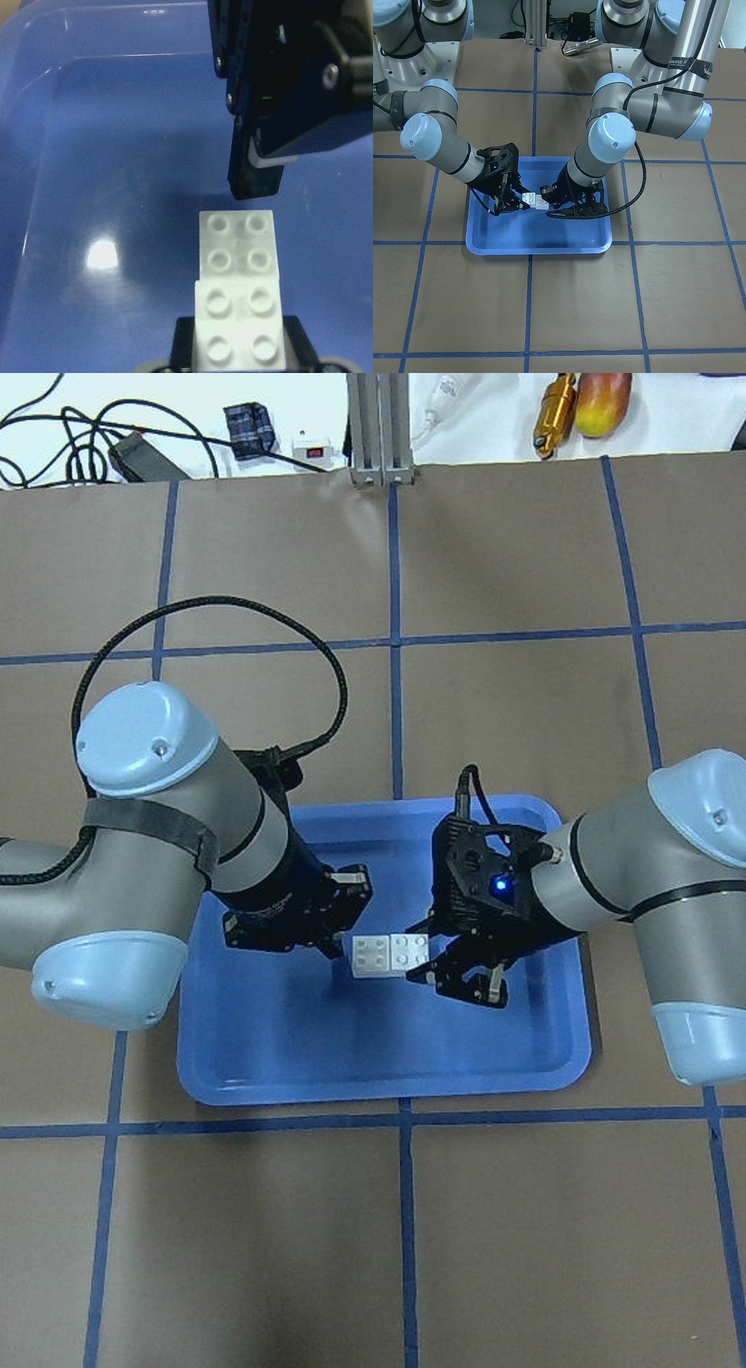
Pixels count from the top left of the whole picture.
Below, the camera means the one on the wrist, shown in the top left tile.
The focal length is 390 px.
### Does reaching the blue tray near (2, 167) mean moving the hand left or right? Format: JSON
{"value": "left"}

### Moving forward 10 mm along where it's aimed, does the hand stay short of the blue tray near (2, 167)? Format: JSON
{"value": true}

